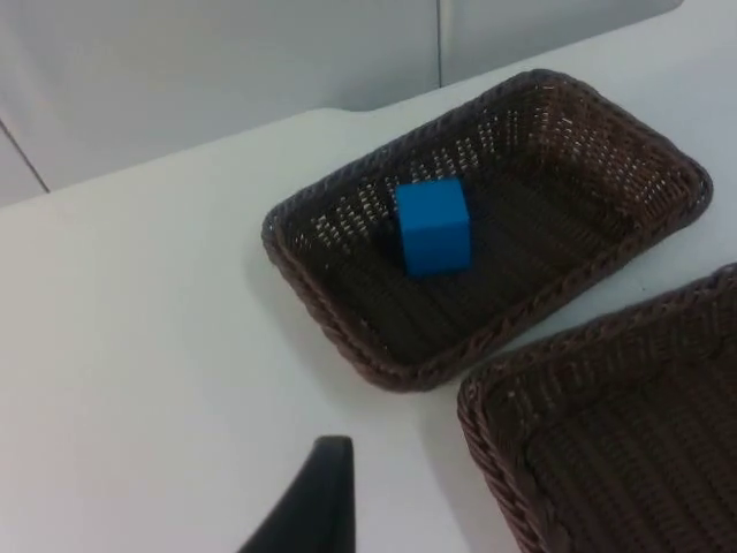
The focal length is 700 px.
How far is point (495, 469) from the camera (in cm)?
40.1
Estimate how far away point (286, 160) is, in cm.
65.3
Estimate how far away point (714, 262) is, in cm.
54.1
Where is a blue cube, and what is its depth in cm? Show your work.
Pixel: (433, 212)
Opposite edges: (428, 182), (441, 272)
Span in the image = sqrt((441 - 428)**2 + (272 - 182)**2) = 91 px
Actual span ~ 6.8 cm
Depth = focal length * actual span / span in the image = 700 * 6.8 / 91 = 52.3 cm
